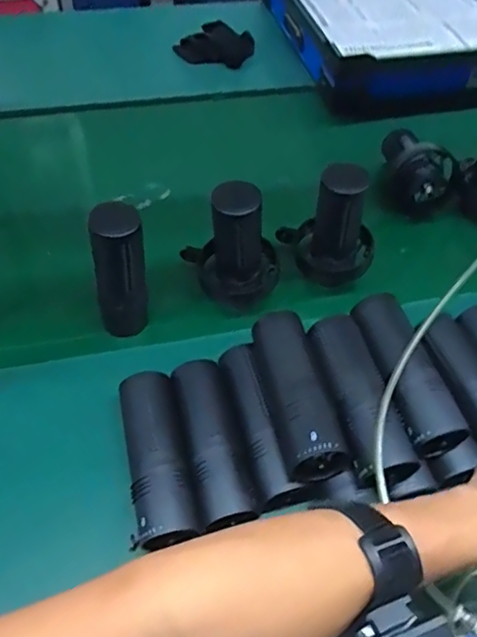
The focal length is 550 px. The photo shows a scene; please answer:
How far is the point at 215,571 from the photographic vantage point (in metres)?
0.274

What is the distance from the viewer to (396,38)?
1113 mm

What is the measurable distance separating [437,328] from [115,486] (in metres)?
0.395

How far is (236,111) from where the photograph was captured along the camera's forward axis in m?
1.542

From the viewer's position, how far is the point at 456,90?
1.027m

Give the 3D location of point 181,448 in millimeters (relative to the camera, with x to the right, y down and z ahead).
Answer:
(-54, 123, 525)

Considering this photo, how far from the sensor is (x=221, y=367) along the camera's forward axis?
0.583 m

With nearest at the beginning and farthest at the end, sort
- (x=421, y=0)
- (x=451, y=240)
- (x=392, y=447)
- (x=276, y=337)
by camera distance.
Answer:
(x=392, y=447) → (x=276, y=337) → (x=451, y=240) → (x=421, y=0)

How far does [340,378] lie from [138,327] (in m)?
0.266

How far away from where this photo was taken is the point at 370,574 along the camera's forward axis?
30.0cm

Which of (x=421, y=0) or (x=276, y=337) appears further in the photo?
(x=421, y=0)

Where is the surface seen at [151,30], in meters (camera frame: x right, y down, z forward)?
(-0.199, -0.661, 1.258)

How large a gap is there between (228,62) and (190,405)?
29.34 inches

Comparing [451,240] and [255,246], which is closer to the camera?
[255,246]

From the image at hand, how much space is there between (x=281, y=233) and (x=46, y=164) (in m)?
1.046

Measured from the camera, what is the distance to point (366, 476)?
18.74 inches

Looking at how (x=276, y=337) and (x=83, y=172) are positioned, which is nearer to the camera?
(x=276, y=337)

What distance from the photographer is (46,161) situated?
1.518 meters

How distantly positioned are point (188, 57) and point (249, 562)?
3.236ft

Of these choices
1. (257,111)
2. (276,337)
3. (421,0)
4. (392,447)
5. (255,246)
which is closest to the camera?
(392,447)

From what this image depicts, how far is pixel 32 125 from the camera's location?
55.60 inches

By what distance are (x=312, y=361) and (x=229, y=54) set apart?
2.454 feet

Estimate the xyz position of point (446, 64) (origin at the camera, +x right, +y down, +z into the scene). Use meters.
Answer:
(0.377, -0.460, 0.993)
